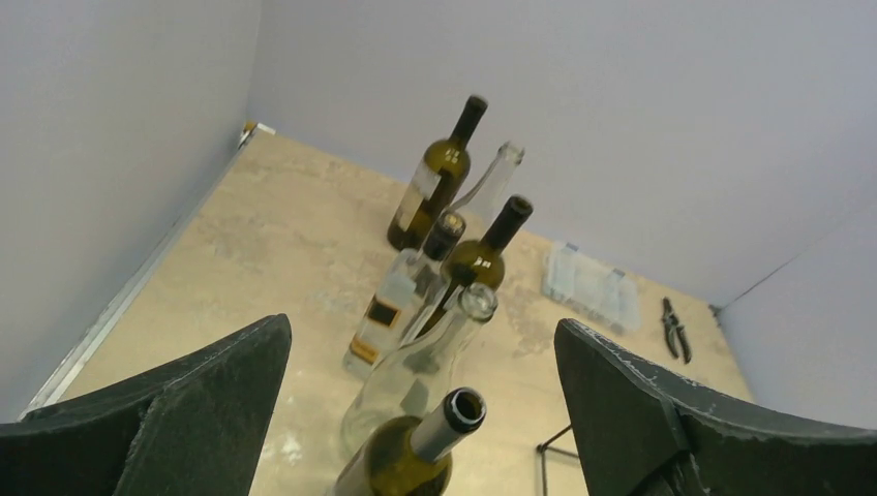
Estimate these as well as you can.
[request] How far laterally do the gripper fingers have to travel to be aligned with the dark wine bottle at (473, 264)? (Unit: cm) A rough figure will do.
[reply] 4 centimeters right or so.
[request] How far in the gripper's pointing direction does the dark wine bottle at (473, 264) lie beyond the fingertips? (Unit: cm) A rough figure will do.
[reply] It's 26 centimeters.
